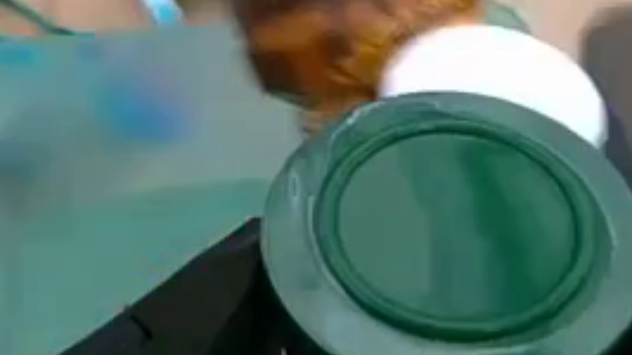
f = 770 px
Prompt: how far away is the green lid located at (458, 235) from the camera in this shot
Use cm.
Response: 8.5

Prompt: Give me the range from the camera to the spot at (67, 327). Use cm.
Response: 24.7

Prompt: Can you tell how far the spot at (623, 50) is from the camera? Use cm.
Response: 22.0

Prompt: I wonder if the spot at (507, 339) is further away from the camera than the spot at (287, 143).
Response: nope

